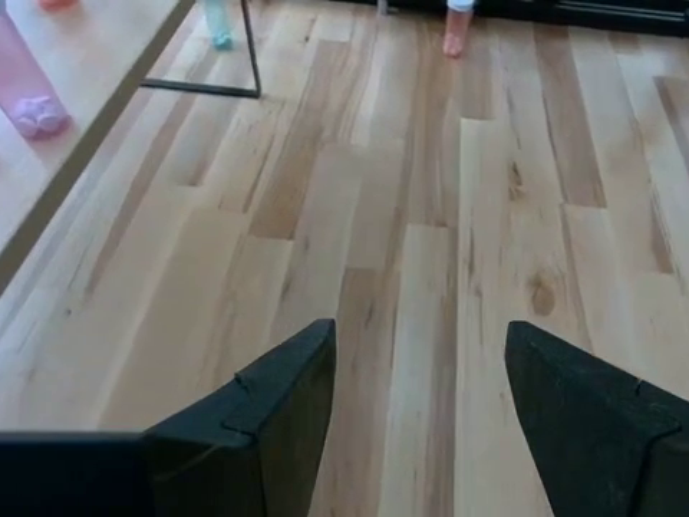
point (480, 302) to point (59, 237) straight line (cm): 33.3
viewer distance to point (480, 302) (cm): 34.5
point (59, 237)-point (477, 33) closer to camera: point (59, 237)
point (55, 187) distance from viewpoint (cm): 22.1
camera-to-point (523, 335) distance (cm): 9.4
